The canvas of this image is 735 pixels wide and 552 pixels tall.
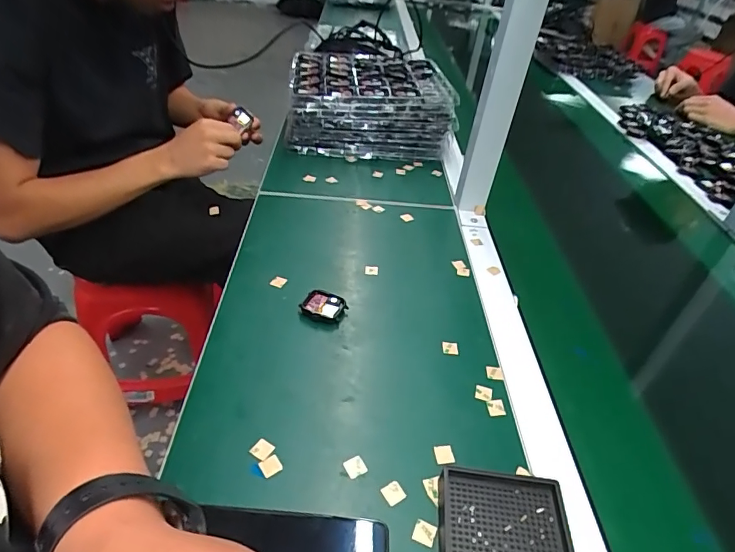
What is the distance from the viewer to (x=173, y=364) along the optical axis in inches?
51.68

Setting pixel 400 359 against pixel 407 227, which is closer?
pixel 400 359

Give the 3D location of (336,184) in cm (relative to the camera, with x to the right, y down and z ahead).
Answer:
(-4.9, -14.4, 73.8)

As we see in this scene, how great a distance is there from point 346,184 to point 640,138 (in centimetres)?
71.2

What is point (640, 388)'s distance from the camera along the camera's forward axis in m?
0.944

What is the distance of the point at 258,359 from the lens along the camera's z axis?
46.0 cm

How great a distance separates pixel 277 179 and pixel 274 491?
1.655 ft

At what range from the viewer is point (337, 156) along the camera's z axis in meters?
0.812

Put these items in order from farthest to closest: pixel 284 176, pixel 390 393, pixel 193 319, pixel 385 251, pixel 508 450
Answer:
1. pixel 193 319
2. pixel 284 176
3. pixel 385 251
4. pixel 390 393
5. pixel 508 450

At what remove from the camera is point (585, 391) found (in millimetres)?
879

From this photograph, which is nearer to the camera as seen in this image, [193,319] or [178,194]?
[178,194]

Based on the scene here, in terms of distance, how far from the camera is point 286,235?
2.064 feet

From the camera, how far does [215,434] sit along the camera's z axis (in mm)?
393

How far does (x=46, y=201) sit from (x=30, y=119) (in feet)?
0.395

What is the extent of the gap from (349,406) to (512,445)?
14.7 cm

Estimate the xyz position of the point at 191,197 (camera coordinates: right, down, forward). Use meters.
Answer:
(-0.335, -0.150, 0.884)

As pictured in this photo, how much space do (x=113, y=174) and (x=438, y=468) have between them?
0.665 metres

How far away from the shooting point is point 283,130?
822mm

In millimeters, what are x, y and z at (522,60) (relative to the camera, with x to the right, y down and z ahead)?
(184, -256, 554)

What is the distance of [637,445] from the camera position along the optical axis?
885 mm

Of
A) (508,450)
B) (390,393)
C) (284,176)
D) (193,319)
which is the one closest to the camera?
(508,450)

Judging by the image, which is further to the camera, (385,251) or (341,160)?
(341,160)

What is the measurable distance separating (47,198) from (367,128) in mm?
514
